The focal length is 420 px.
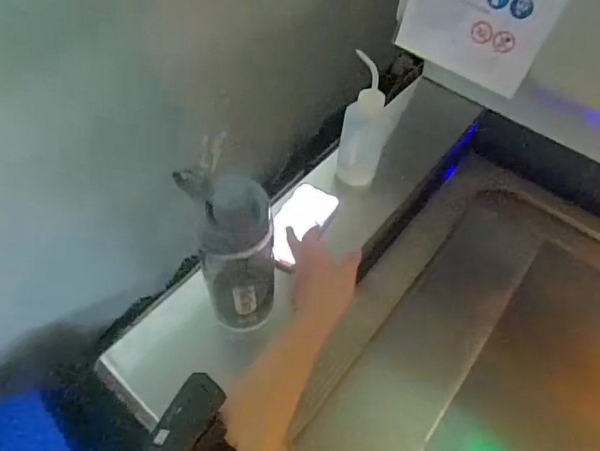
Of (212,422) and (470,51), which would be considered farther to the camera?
(470,51)

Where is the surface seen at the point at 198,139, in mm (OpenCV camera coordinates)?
(-346, -293, 1432)

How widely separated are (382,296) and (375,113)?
304mm

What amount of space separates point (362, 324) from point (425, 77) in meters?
0.62

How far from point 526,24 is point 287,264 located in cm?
47.3

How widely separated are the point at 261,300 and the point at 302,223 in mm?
180

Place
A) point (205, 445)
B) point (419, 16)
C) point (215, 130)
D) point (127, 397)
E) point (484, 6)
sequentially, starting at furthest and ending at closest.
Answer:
point (215, 130)
point (419, 16)
point (484, 6)
point (127, 397)
point (205, 445)

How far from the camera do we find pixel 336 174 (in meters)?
0.77

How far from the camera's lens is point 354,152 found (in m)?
0.71

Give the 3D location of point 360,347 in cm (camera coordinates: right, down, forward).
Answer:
(9.7, 19.7, 68.0)

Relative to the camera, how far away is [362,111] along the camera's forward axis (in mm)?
666

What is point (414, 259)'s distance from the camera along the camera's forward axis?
2.537 ft

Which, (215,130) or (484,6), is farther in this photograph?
(215,130)

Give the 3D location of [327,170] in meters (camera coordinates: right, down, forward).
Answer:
(0.051, -0.102, 0.780)

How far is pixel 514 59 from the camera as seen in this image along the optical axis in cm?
60.8

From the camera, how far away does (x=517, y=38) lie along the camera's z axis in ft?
1.93

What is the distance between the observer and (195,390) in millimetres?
358

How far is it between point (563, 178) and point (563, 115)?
137 mm

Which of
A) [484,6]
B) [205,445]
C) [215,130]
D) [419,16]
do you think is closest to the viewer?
[205,445]

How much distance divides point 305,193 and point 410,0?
34.8cm

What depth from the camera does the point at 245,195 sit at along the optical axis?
5.274 feet

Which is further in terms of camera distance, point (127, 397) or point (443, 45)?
point (443, 45)

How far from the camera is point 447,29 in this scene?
2.163ft
